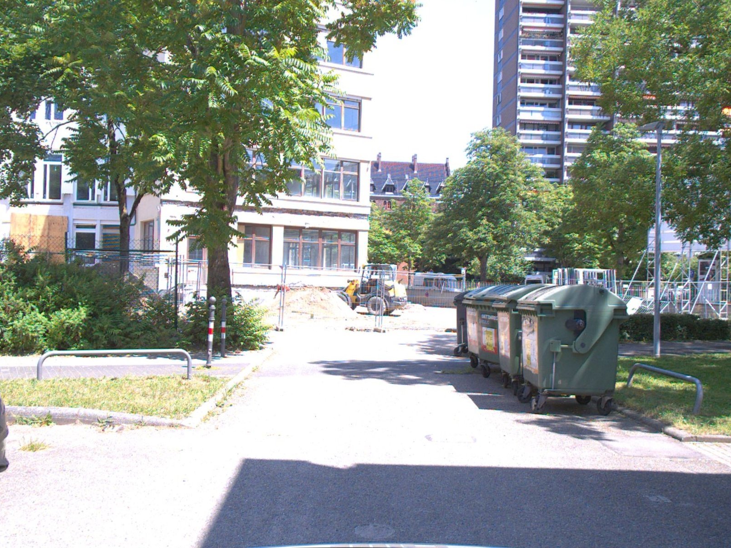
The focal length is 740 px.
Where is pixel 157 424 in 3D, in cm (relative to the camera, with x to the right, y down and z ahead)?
(-200, 138, 708)

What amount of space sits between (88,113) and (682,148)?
1474 centimetres

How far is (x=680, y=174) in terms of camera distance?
61.0ft

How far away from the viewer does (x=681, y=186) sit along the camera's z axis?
67.0 ft

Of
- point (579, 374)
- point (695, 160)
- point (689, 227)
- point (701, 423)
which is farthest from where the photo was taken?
point (689, 227)

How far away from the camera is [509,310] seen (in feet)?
33.6

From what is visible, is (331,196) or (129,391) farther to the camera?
(331,196)

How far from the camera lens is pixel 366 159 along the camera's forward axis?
46.8m

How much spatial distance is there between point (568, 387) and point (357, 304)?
1182 inches

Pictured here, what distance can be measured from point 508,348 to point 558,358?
1884mm

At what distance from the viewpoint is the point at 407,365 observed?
13.5 metres

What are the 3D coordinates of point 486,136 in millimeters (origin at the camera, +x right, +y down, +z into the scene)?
(9055, -9820, 55488)

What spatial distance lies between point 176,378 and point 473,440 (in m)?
4.86

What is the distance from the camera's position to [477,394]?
391 inches

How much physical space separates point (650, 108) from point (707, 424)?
11.4 meters

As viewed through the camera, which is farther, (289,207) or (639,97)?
(289,207)

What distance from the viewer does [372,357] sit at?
15.2 metres

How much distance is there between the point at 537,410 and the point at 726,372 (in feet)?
16.1

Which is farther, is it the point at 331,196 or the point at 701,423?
the point at 331,196

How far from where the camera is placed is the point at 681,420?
7.76m

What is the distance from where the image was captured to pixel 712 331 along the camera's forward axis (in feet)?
70.9

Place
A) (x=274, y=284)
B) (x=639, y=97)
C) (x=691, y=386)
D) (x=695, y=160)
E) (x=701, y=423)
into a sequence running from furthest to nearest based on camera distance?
(x=274, y=284)
(x=695, y=160)
(x=639, y=97)
(x=691, y=386)
(x=701, y=423)

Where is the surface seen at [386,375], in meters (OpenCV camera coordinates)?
(0.33, 1.56, 11.90)
